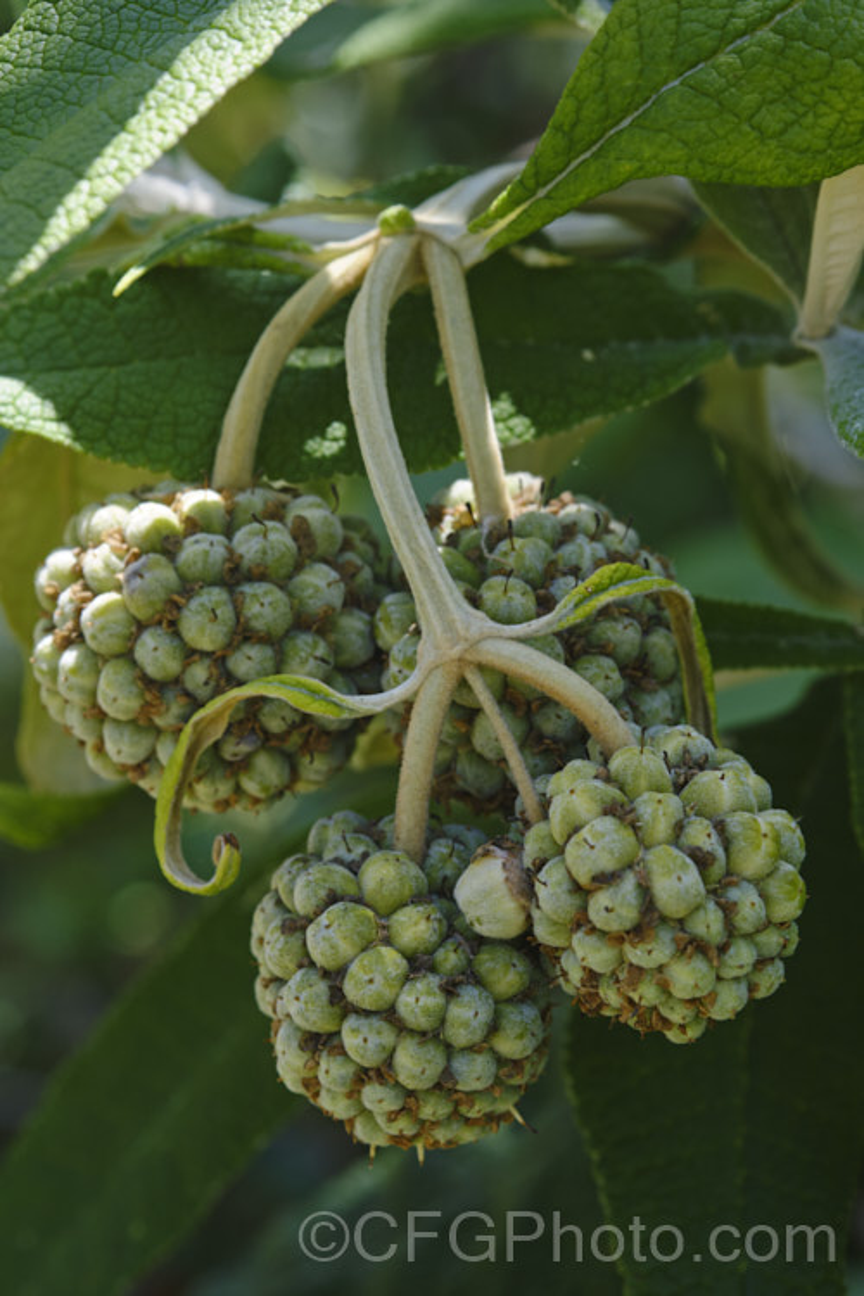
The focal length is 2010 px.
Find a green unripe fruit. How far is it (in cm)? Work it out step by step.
Pixel: (394, 989)
Endpoints: (308, 840), (484, 1130)
Apparent span = √((484 - 308)² + (1130 - 840)²) = 339 px
Physical span ≈ 2.2 cm
Distance from the camera = focal length · physical span / apparent span = 2010 · 2.2 / 339 = 13.0 cm
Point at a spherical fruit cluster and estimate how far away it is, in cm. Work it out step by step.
Pixel: (208, 631)
Endpoints: (35, 648), (370, 617)
Apparent span = √((370 - 35)² + (648 - 617)²) = 336 px
Physical span ≈ 2.4 cm
Distance from the camera = focal length · physical span / apparent span = 2010 · 2.4 / 336 = 14.4 cm
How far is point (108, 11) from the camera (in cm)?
14.0
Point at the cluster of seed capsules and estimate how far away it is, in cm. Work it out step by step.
Pixel: (474, 908)
Endpoints: (75, 519), (728, 1016)
Apparent span = √((728 - 75)² + (1016 - 519)²) = 821 px
Physical span ≈ 5.5 cm
Distance from the camera = focal length · physical span / apparent span = 2010 · 5.5 / 821 = 13.5 cm
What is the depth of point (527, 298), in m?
0.170
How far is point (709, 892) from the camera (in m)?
0.128
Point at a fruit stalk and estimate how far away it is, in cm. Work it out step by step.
Pixel: (467, 377)
Endpoints: (432, 235), (495, 515)
Apparent span = √((495 - 432)² + (515 - 235)²) = 287 px
Physical span ≈ 2.1 cm
Distance from the camera = focal length · physical span / apparent span = 2010 · 2.1 / 287 = 14.7 cm
